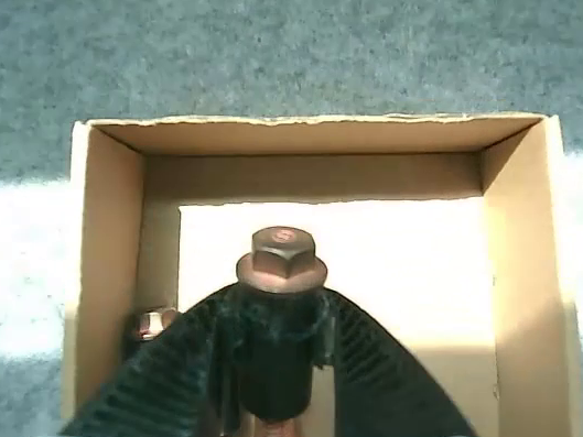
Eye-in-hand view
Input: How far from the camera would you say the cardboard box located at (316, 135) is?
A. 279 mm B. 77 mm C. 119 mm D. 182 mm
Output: D.
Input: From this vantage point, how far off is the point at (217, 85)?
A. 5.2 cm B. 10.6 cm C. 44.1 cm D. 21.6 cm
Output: D.
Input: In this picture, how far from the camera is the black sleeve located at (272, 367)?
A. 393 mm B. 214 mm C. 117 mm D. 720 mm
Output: C.
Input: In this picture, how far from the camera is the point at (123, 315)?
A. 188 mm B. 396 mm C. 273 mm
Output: A.
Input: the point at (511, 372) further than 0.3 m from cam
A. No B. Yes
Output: A.
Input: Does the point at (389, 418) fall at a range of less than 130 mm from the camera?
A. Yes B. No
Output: A.
